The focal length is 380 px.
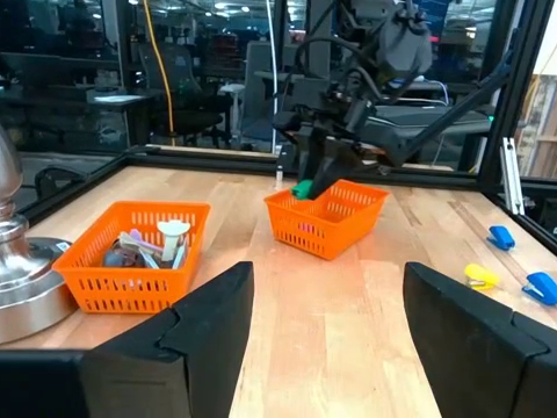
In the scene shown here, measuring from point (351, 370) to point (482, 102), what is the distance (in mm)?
612

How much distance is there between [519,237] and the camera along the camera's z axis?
1.847ft

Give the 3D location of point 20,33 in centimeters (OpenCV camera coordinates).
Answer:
(-195.3, -133.2, 290.3)

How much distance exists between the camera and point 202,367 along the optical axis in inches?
2.60

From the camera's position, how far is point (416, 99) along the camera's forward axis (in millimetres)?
1302

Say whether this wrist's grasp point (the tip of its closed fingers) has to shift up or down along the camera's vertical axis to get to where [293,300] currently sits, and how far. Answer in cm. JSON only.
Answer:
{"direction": "down", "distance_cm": 7.5}

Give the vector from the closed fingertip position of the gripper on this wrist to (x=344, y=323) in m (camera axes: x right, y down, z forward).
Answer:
(0.050, 0.091, 0.252)

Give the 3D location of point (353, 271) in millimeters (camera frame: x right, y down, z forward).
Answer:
(90, 75, 448)

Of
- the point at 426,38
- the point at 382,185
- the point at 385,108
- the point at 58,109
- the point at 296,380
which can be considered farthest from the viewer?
the point at 58,109

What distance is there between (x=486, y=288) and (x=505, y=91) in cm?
43.3

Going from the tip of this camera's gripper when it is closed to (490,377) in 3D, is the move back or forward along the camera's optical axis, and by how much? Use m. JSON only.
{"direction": "back", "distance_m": 0.044}

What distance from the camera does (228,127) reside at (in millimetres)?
3054

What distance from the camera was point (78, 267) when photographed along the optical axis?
352 mm

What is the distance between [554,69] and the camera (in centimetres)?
275.9

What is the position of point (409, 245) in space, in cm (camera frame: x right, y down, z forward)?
(18.3, 5.1, 51.7)

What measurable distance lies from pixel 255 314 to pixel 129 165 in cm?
54.7

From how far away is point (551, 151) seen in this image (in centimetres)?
323.0

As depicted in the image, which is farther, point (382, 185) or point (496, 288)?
point (382, 185)

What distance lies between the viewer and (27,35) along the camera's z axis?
115.11 inches

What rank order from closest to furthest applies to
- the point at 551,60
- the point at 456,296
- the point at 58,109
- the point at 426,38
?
the point at 456,296 < the point at 426,38 < the point at 58,109 < the point at 551,60

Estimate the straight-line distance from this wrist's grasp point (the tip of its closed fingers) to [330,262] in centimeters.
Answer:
36.3

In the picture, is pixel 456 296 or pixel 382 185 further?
pixel 382 185

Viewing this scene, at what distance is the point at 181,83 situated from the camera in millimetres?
3028

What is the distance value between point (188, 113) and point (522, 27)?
2477mm

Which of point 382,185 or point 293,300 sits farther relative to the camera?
point 382,185

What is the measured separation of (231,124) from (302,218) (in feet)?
8.874

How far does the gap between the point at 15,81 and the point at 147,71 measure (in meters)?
0.855
